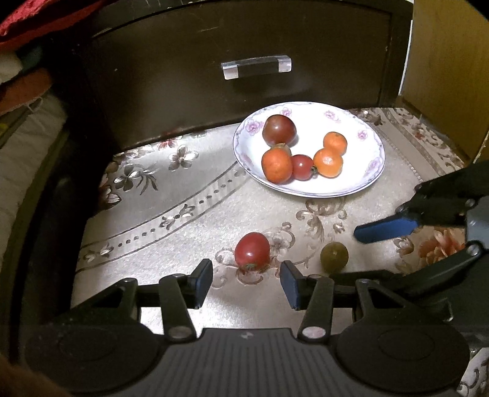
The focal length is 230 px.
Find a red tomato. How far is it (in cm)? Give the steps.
Pixel: (252, 251)
Edge pixels: (252, 232), (252, 269)
Apparent size = 269 - 232 = 37 px
Physical size: about 3.1 cm
Depth = focal length * physical size / apparent size = 230 * 3.1 / 37 = 19.3 cm
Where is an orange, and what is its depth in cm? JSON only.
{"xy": [333, 140], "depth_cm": 24.7}
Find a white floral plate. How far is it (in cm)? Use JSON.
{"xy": [364, 159], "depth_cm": 24.3}
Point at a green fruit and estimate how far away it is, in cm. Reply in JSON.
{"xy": [335, 253], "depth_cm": 17.4}
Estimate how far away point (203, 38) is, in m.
0.214
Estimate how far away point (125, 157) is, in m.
0.303
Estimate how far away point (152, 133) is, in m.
0.305
